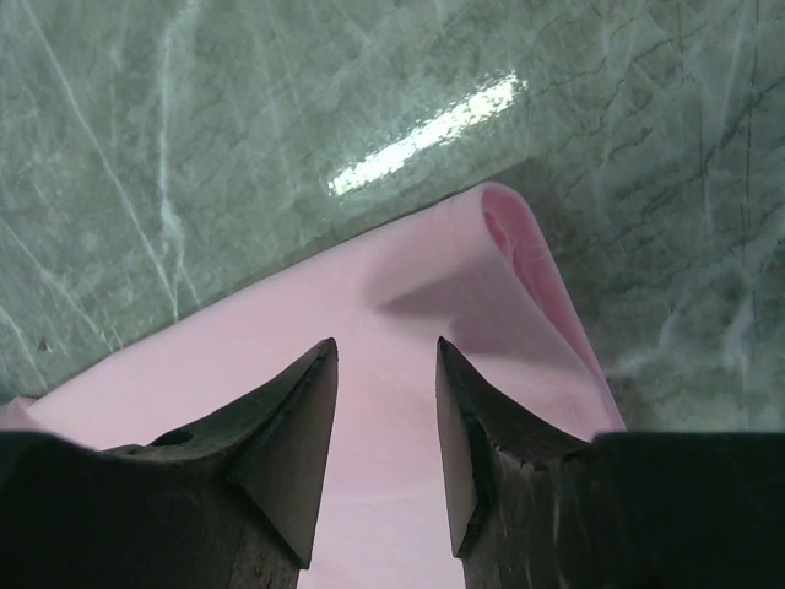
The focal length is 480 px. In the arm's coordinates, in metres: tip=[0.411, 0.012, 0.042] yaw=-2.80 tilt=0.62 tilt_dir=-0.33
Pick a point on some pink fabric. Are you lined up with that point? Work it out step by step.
Pink fabric: at (461, 270)
Where the gripper would land, going straight down: (409, 328)
Error right in the picture ≈ 0.018 m
Error up in the picture ≈ 0.027 m
Picture right, in the arm's axes = (cos(yaw), sin(yaw)) = (cos(-2.80), sin(-2.80)) = (-0.942, -0.335)
Picture up, in the arm's axes = (-sin(yaw), cos(yaw)) = (0.335, -0.942)
Move = error right · picture right + error up · picture up = 0.018 · (-0.942, -0.335) + 0.027 · (0.335, -0.942) = (-0.008, -0.031) m
Goal = tip + move = (0.411, 0.012) + (-0.008, -0.031) = (0.403, -0.019) m
Length of the move = √((-0.008)² + (-0.031)²) = 0.032 m
Lined up (within 0.02 m)? 0.032 ≥ 0.02, so no
